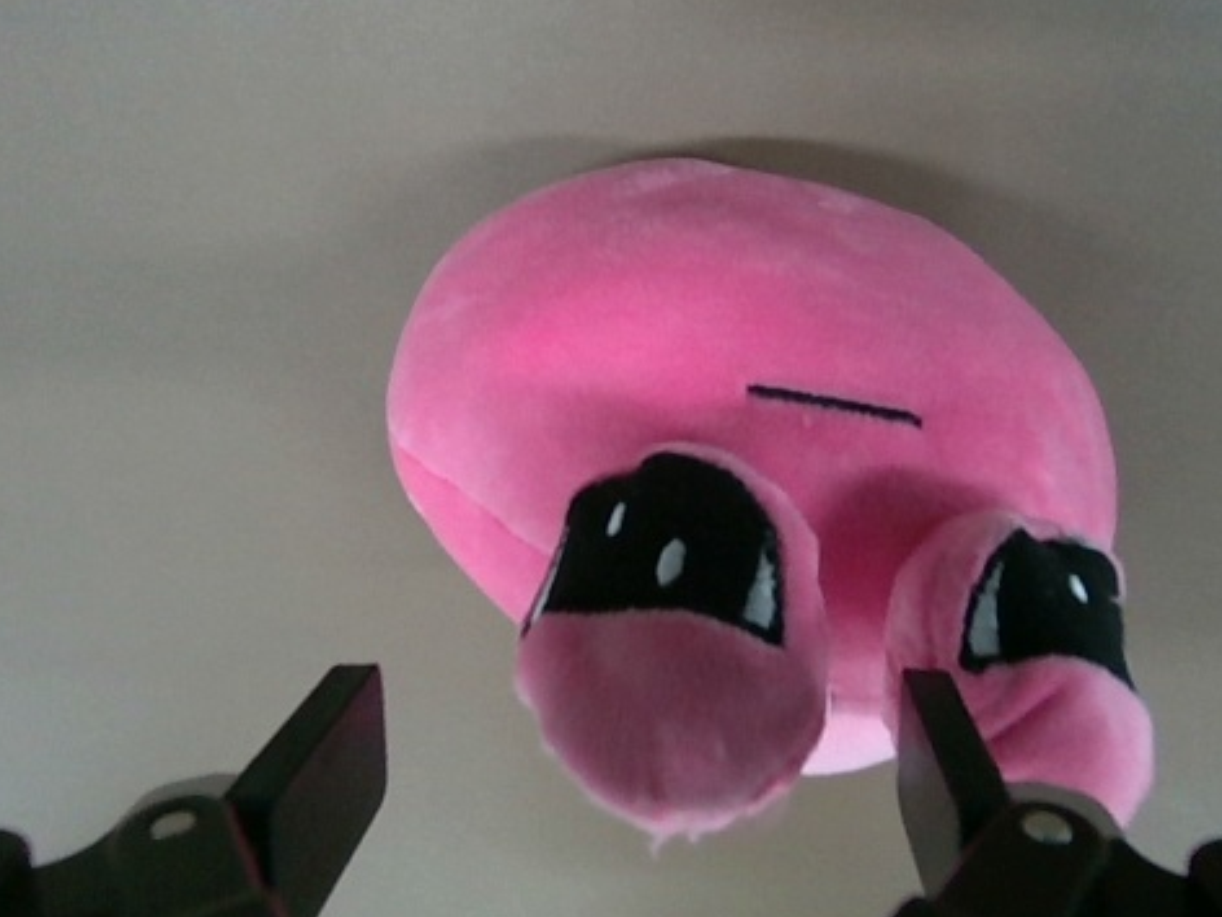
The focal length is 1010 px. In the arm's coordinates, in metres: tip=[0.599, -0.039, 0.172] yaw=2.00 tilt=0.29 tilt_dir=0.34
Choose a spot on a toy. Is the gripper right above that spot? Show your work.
Toy: pixel (723, 332)
Spot straight below the gripper: (639, 737)
Error right in the picture: about 0.014 m
Error up in the picture: about 0.051 m
Picture right, in the arm's axes = (cos(yaw), sin(yaw)) = (cos(2.00), sin(2.00)) = (-0.416, 0.909)
Picture up, in the arm's axes = (-sin(yaw), cos(yaw)) = (-0.909, -0.416)
Move = error right * picture right + error up * picture up = 0.014 * (-0.416, 0.909) + 0.051 * (-0.909, -0.416) = (-0.052, -0.008) m
Target = tip + move = (0.599, -0.039) + (-0.052, -0.008) = (0.547, -0.047) m
Distance to move = sqrt((-0.052)^2 + (-0.008)^2) = 0.053 m
Lined up (within 0.02 m)? 0.053 >= 0.02, so no
